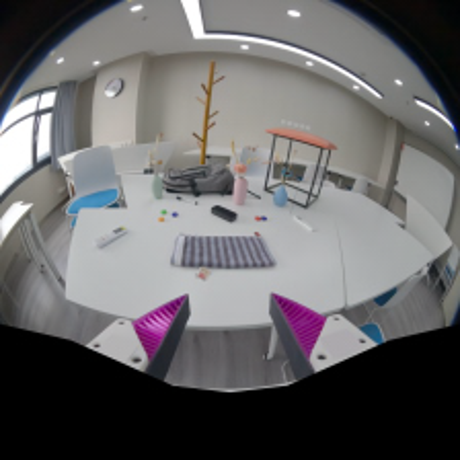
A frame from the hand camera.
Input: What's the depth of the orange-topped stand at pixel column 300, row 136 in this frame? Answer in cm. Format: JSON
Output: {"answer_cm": 89.3}
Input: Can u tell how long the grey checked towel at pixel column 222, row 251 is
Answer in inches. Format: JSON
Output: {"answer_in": 13.8}
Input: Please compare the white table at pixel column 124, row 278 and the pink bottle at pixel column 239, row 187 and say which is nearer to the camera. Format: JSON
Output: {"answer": "white table"}
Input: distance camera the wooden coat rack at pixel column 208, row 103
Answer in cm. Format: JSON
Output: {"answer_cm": 126.3}
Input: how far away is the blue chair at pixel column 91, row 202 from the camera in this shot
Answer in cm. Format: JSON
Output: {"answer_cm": 99.8}
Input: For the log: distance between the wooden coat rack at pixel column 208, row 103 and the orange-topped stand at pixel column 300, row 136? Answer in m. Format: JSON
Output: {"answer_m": 0.888}
